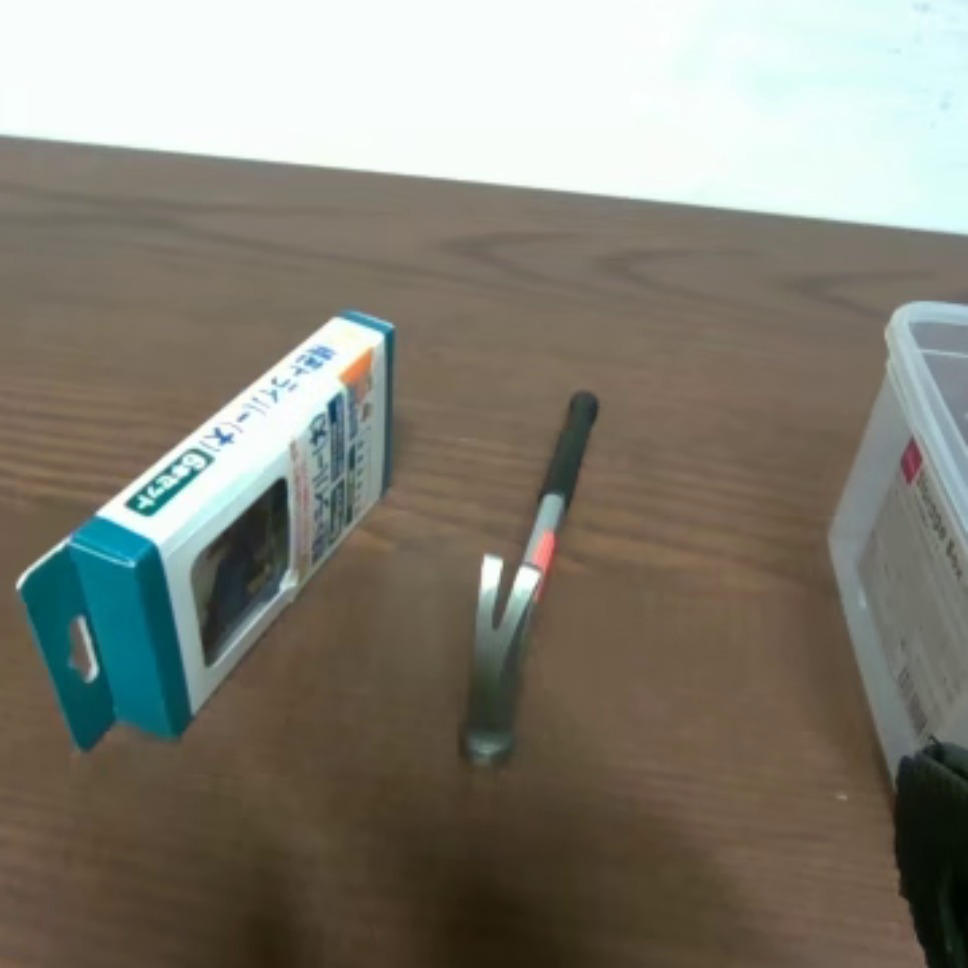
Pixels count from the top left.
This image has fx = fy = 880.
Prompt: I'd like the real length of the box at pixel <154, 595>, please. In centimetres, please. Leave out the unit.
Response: 14.4

